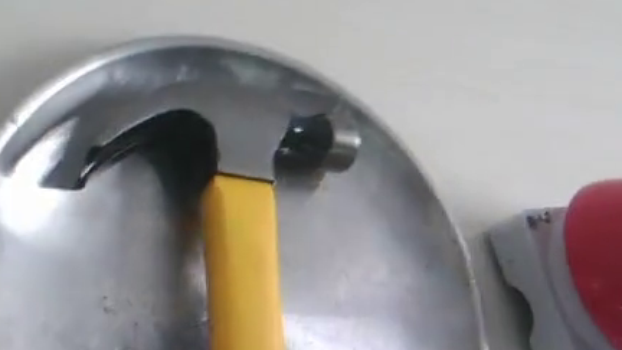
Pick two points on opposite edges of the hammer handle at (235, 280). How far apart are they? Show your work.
Physical span ≈ 2.3 cm
Endpoints: (207, 282), (278, 278)
Apparent span = √((278 - 207)² + (282 - 278)²) = 71 px
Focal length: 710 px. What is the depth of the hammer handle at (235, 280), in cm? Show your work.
Distance from the camera = focal length · physical span / apparent span = 710 · 2.3 / 71 = 23.0 cm
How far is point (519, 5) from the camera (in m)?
0.44
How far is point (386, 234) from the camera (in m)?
0.29
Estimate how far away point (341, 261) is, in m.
0.29
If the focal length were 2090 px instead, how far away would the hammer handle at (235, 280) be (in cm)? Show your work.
Distance from the camera = focal length · physical span / apparent span = 2090 · 2.3 / 71 = 67.7 cm
